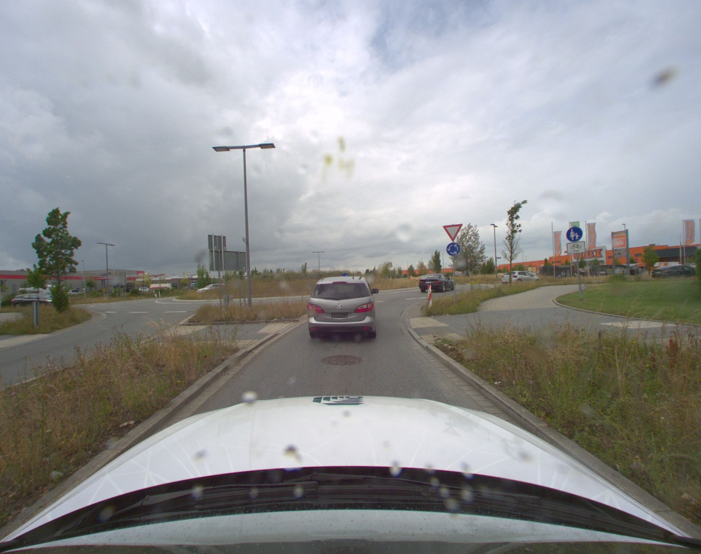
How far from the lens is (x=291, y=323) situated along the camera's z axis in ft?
34.7

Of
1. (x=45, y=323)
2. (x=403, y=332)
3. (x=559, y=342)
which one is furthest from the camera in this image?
(x=45, y=323)

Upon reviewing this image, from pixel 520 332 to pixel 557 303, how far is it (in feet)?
23.4

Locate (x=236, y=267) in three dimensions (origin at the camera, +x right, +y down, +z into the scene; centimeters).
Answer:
(-528, -43, 1389)

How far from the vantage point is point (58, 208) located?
55.6 feet

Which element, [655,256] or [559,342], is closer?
[559,342]

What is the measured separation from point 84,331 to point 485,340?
13.1m

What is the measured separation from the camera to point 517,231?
22.3m

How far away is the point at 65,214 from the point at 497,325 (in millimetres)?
22801

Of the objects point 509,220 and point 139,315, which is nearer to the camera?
point 139,315

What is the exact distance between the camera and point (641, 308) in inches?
370

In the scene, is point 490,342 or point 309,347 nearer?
point 490,342

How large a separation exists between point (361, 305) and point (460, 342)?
7.46ft

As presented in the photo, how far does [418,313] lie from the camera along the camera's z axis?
12410mm

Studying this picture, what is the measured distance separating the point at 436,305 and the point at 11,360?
42.3ft

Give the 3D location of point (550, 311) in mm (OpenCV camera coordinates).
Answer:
(6636, 1137, 10618)

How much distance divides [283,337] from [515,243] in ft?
64.8

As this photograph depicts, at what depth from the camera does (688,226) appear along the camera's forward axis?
2256 inches

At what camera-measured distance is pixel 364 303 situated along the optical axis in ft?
23.8

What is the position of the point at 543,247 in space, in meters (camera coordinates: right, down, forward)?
(7.91, -1.20, 13.13)

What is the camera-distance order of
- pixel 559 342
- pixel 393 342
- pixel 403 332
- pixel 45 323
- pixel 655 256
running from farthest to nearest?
pixel 655 256 → pixel 45 323 → pixel 403 332 → pixel 393 342 → pixel 559 342

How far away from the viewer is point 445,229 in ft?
45.6

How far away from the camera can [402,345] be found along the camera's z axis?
7065 millimetres
